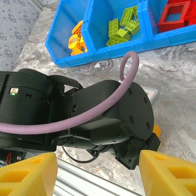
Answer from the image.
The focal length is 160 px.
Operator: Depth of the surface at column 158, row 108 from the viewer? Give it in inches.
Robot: 13.8 in
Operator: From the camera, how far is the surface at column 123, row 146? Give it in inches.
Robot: 9.3 in
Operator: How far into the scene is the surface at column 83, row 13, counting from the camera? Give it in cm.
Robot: 59.0 cm
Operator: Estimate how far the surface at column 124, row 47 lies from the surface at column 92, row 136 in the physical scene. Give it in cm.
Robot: 29.6 cm
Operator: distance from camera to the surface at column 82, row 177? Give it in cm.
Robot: 37.7 cm
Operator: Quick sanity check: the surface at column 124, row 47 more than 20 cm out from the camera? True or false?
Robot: True
